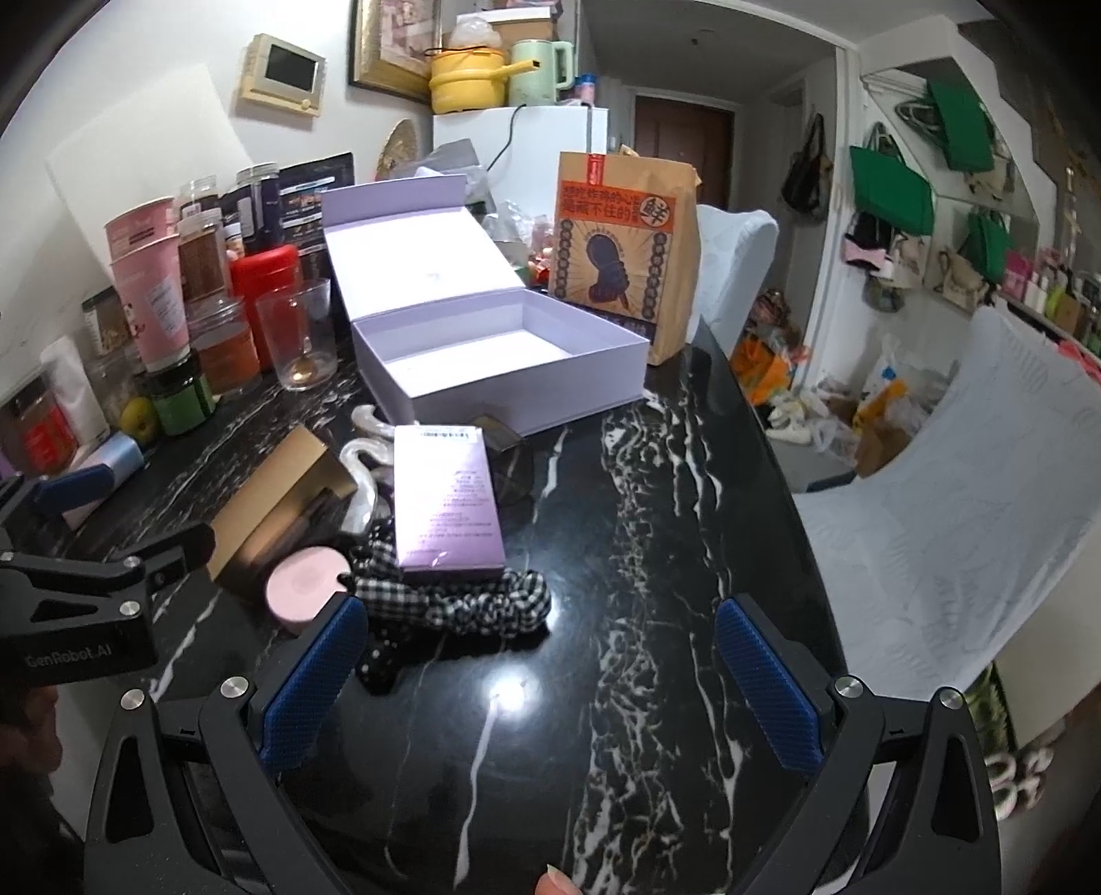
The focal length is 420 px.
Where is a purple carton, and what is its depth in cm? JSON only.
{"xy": [447, 502], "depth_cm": 20.2}
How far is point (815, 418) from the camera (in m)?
1.718
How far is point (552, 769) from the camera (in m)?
0.143
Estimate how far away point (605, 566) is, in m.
0.233
